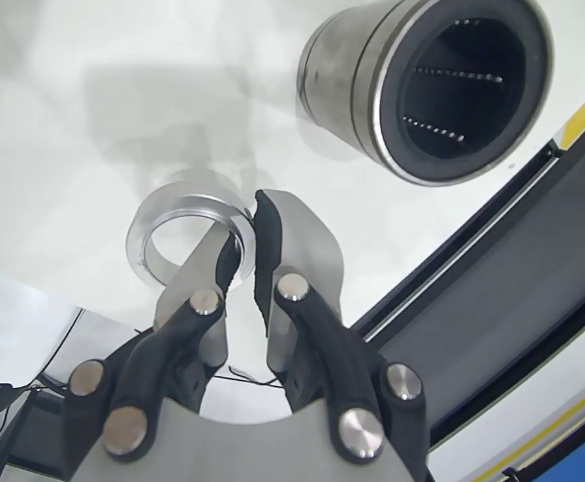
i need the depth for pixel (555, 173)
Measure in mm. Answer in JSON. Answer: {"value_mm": 476}
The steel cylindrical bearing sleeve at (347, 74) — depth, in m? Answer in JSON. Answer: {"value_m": 0.088}
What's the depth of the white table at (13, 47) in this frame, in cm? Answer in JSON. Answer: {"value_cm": 9.9}
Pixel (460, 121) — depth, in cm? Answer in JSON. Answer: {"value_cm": 10.3}
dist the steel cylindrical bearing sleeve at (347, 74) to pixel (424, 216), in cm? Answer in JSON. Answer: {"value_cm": 11.8}
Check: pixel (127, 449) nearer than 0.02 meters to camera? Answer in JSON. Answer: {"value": false}
